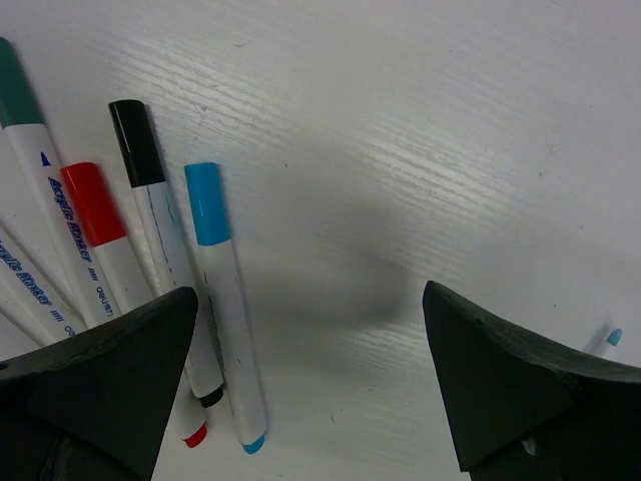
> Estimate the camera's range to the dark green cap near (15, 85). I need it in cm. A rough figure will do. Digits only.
14
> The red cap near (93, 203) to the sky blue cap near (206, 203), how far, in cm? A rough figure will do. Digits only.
4
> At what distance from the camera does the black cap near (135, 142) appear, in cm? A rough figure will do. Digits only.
14
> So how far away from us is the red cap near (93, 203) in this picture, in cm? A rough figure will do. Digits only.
15
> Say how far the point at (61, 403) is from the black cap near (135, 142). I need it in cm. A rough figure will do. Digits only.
10
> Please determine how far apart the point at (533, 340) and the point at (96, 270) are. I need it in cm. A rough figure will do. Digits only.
15
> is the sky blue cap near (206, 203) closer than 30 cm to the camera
Yes
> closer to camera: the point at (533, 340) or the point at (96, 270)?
point at (533, 340)
